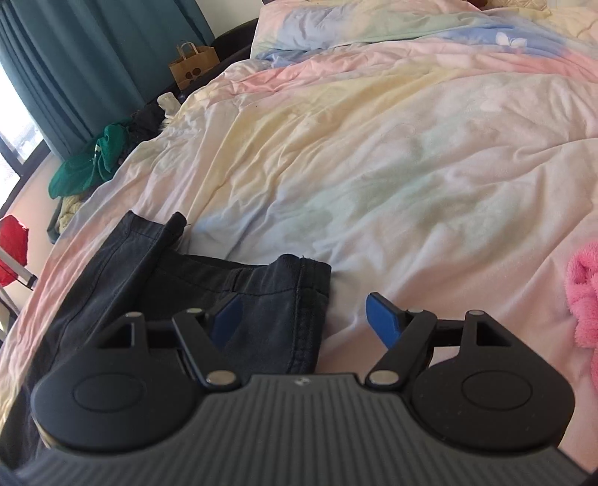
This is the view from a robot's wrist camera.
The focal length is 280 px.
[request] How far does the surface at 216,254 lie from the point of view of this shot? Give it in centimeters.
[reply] 28.7 cm.
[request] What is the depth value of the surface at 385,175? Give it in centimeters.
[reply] 26.4 cm.
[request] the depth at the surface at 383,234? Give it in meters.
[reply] 0.209 m.
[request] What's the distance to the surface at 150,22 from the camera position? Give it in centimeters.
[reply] 119.6 cm.
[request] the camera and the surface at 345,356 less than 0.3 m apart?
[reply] Yes.
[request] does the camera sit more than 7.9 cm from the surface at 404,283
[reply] Yes.
